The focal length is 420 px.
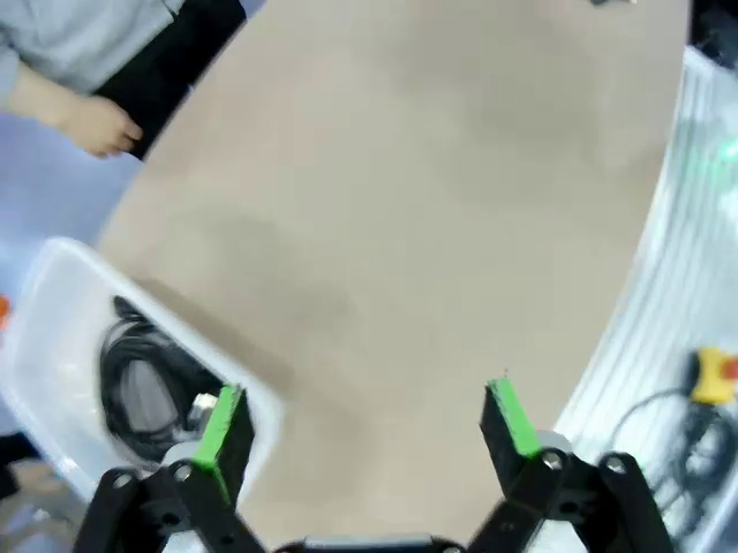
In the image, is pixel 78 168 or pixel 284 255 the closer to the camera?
pixel 284 255

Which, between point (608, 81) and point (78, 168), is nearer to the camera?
point (608, 81)

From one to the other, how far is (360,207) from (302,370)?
0.185 meters

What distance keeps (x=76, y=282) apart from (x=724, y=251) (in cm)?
99.0

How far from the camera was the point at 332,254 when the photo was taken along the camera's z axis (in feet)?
1.460

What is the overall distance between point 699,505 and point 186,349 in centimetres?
80.4

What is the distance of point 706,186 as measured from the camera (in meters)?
0.563

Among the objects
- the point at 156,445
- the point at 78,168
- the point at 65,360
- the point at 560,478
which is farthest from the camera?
the point at 78,168

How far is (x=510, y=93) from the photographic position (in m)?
0.454

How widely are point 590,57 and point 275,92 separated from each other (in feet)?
1.399

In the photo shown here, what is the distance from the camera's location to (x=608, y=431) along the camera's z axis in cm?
53.0

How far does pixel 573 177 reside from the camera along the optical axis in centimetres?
43.5

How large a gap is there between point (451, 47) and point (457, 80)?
0.053 m

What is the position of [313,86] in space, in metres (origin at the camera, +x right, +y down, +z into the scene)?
(-0.068, -0.242, 0.476)

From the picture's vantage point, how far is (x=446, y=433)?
409 mm

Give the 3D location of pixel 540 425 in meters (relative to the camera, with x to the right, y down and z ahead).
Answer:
(0.183, 0.152, 0.403)

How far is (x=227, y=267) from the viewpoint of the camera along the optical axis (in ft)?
1.486

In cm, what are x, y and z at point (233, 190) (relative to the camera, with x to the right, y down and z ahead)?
(-15.8, -10.8, 46.6)

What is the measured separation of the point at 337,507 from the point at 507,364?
0.780 feet

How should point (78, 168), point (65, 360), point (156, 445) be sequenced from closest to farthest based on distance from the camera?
point (156, 445) < point (65, 360) < point (78, 168)

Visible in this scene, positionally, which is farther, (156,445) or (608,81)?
(608,81)

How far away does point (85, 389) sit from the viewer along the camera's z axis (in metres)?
0.434

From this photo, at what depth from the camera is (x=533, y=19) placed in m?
0.468
